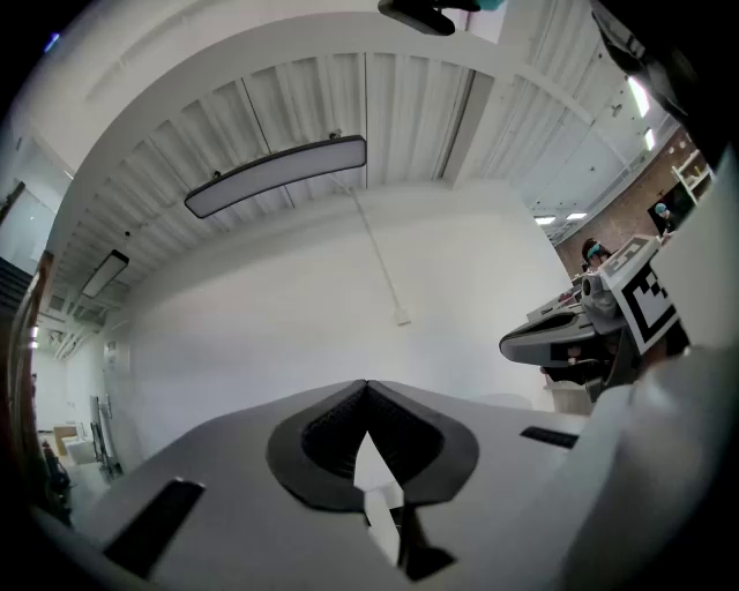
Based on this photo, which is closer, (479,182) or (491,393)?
(491,393)

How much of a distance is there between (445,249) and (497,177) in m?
1.448

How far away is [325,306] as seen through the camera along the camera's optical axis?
3.535 ft

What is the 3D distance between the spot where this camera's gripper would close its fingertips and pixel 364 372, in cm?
92.7

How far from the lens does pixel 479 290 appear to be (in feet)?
3.473

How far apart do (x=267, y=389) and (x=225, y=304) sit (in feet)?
2.307

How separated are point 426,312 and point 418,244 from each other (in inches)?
19.52

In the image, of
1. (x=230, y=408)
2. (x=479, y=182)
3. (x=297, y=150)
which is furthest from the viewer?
(x=479, y=182)

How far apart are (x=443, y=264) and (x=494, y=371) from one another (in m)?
0.767

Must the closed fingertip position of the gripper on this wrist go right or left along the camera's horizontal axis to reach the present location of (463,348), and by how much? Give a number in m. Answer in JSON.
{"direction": "right", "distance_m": 0.587}

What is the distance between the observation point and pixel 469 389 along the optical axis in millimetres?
862

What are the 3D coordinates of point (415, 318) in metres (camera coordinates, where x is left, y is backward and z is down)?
(-0.303, -1.028, 0.139)

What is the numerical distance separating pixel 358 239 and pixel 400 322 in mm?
652

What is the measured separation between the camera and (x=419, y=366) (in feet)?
3.075

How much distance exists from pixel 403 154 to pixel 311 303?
136.7 centimetres

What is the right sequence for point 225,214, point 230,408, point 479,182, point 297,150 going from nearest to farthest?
point 297,150 < point 230,408 < point 225,214 < point 479,182

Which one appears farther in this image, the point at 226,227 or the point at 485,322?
the point at 226,227

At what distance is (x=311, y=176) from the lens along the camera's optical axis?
85.3cm

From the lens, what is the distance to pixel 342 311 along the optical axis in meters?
1.065

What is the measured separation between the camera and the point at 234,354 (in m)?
0.992

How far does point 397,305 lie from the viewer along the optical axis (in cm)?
105.7

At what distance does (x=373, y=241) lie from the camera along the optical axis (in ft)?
3.954

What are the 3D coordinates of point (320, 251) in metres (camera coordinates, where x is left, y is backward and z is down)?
(0.318, -1.199, -0.315)

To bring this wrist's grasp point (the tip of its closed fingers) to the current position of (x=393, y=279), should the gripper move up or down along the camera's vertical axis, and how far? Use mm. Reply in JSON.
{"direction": "up", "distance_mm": 152}

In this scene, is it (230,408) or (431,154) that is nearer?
(230,408)

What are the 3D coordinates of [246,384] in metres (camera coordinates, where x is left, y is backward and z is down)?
(0.772, -0.933, 0.587)

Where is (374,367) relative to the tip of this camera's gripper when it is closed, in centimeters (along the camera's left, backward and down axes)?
(-4.7, -84.6, 36.4)
